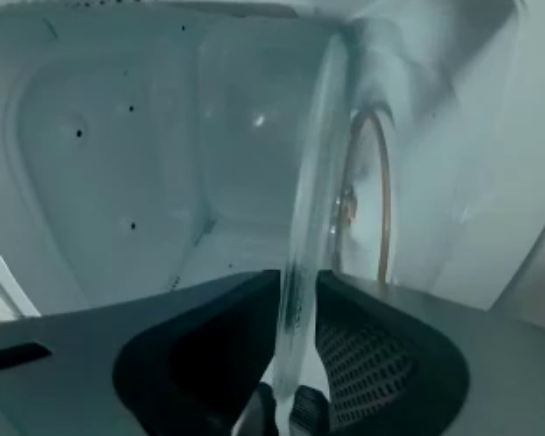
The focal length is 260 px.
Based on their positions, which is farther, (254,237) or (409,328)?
(254,237)

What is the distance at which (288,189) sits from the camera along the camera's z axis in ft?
1.136

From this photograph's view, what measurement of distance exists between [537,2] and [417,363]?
83 mm

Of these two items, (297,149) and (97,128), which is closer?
(97,128)

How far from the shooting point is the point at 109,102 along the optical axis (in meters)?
0.181

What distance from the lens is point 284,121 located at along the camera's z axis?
0.287 metres

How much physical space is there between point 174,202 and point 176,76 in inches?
5.71

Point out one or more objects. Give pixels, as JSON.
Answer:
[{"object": "clear glass turntable plate", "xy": [318, 167]}, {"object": "thin round ring", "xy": [374, 191]}]

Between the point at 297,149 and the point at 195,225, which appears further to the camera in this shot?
the point at 195,225

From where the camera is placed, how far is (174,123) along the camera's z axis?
274 millimetres

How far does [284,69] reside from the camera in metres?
0.246

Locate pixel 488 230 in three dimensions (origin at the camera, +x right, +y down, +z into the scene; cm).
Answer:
(5.5, 0.6, 5.7)

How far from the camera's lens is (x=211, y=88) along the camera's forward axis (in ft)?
0.902

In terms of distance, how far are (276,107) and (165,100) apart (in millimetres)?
120

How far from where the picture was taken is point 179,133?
286 millimetres

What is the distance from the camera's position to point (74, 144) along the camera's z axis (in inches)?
6.18

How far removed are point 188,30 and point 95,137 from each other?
0.148 metres

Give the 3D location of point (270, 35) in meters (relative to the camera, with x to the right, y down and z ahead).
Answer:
(-0.006, -0.179, 0.222)
